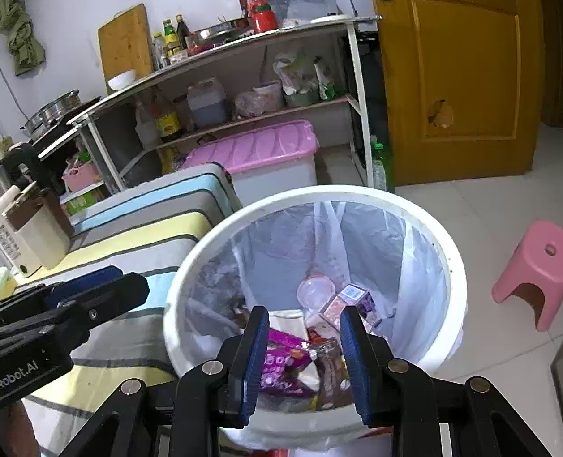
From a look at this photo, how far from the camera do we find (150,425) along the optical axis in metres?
0.061

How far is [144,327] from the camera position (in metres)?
0.209

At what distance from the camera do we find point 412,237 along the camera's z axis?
233 millimetres

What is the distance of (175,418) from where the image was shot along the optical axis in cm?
5.6

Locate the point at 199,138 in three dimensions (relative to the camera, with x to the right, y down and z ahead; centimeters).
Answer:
(-40.6, -44.2, 126.2)

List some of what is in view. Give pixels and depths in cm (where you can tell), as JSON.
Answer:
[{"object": "purple snack packet", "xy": [280, 362], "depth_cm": 21.1}, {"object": "white bin", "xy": [197, 250], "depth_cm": 26.4}, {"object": "pink stool", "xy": [537, 268], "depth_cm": 45.9}, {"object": "cream appliance", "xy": [31, 232]}, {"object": "small barcoded box", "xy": [351, 299]}, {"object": "clear plastic lid", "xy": [315, 290]}]

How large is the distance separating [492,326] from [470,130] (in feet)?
2.687

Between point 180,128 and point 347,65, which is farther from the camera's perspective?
point 180,128

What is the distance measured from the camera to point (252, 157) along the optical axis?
919 mm

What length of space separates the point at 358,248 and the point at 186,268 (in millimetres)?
189

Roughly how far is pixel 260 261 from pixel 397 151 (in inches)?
37.22

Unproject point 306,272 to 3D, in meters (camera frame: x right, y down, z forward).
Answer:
(0.030, 0.053, 0.329)

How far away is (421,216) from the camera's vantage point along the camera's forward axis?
221mm

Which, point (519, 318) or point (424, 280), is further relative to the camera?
point (519, 318)

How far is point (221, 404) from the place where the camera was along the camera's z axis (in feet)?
0.215

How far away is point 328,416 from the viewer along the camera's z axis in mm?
118

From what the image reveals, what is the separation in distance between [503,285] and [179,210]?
81.8cm

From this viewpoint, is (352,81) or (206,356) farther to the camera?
(352,81)
